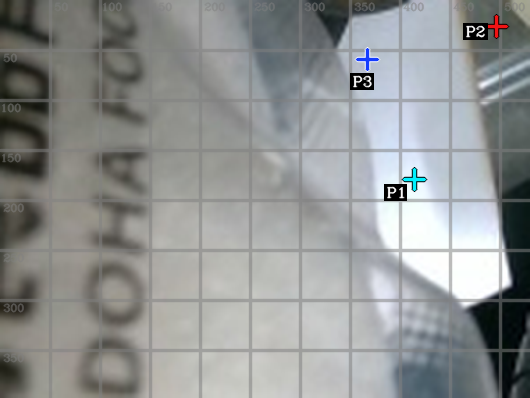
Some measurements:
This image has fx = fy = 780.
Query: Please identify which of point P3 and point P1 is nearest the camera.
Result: That would be point P3.
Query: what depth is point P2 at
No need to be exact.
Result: Its depth is about 129 cm.
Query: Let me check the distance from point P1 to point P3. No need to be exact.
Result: Straight line: 7 cm.
